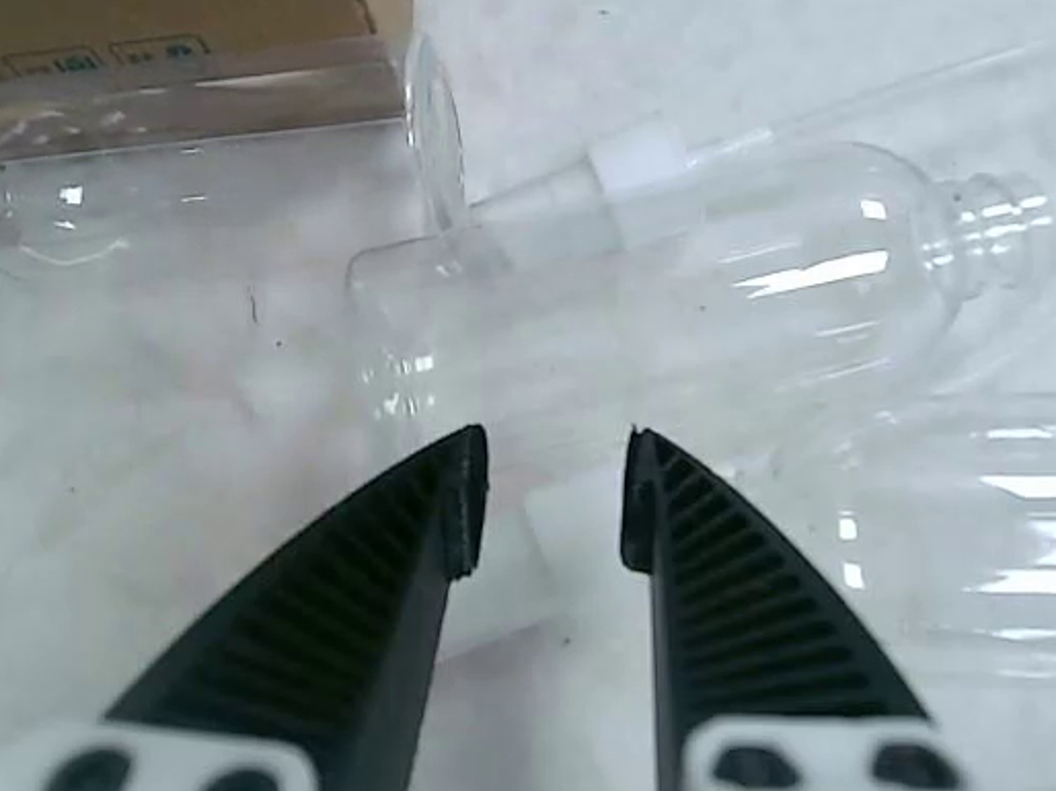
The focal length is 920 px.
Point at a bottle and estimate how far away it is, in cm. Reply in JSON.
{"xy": [703, 305], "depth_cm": 20.3}
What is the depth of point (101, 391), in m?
0.21
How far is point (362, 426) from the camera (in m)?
0.20
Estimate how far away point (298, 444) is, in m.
0.20
